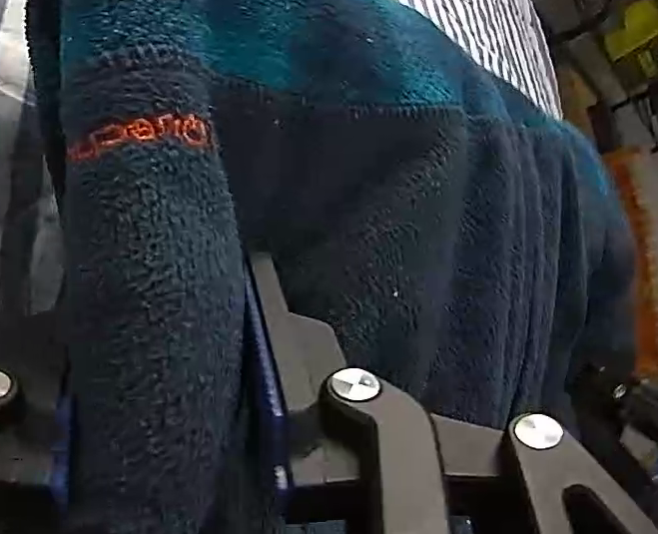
Is point (134, 336) more in the foreground than point (591, 20)? Return JSON. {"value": true}
Which is farther out, point (175, 523) or point (625, 53)? Return JSON. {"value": "point (625, 53)"}
In this picture, how far from the camera is point (367, 454)? Measure in centimetres. Return JSON. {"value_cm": 8}
Could you work out the distance between point (367, 454) and point (175, 523)? Measure in centimetres. Return JSON. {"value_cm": 3}
need distance point (134, 336) to point (625, 53)
Measure in centimetres. Return JSON. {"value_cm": 274}
